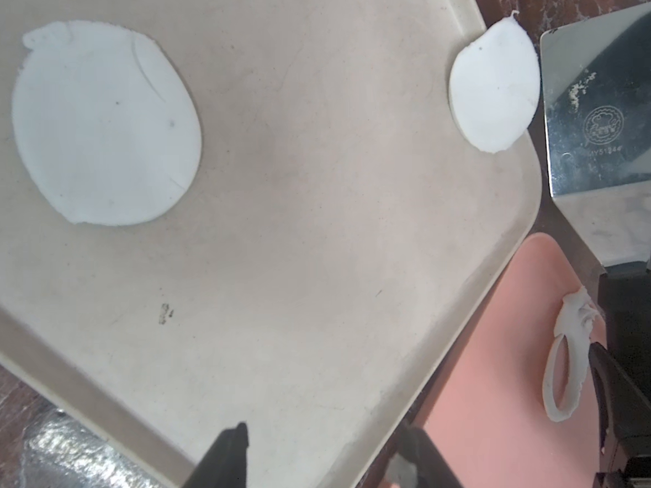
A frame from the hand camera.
Operator: What's the depth of the spot at pixel (159, 414) in this frame (cm)? Roughly is fine. Write numbers in words.
Robot: fifteen centimetres
Operator: Estimate depth: the spot at pixel (195, 387). [cm] Roughly is fine. Write numbers in words.
Robot: sixteen centimetres
Operator: Could you estimate how far the spot at pixel (51, 183) is from the camera (cm)? Roughly is fine. Write numbers in words.
Robot: thirteen centimetres
Operator: i need the depth for the spot at pixel (624, 144)
[cm] Roughly is fine. Write numbers in words.
Robot: twenty-two centimetres
